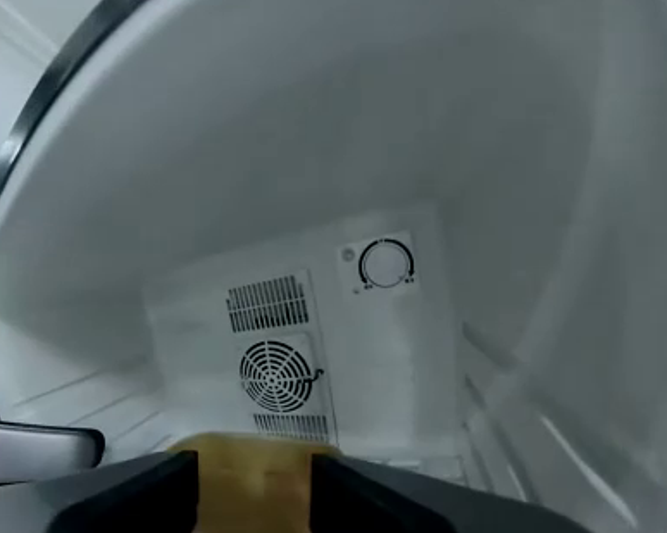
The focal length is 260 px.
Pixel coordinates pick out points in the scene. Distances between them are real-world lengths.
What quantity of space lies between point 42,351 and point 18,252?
152 millimetres

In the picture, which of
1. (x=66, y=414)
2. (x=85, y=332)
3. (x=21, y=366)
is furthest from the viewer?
(x=85, y=332)

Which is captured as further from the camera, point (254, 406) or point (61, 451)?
point (254, 406)

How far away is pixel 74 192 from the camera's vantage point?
70 millimetres

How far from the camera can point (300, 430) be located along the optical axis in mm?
247

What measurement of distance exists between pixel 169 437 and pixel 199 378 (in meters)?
0.108

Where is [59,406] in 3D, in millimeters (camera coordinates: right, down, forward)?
(-259, 125, 135)

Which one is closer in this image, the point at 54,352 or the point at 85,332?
the point at 54,352

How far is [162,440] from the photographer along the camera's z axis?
0.793ft

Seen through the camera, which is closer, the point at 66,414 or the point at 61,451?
the point at 61,451

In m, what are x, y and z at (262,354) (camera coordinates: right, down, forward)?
(-0.068, 0.087, 0.242)

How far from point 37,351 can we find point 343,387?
12.14 inches

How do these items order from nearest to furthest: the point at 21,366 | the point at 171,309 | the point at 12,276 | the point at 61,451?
the point at 61,451 < the point at 12,276 < the point at 21,366 < the point at 171,309

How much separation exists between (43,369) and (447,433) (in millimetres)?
396

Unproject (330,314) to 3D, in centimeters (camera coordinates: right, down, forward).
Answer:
(-0.2, 4.4, 24.3)

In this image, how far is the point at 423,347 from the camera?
0.226m

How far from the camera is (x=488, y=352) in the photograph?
15.1 centimetres

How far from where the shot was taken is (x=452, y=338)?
0.709 feet

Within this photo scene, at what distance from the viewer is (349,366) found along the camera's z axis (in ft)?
0.784

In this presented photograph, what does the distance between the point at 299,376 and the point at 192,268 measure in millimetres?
168

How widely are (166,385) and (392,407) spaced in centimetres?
28.7

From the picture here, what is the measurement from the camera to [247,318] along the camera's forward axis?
0.846 ft

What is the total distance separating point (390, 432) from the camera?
0.758ft
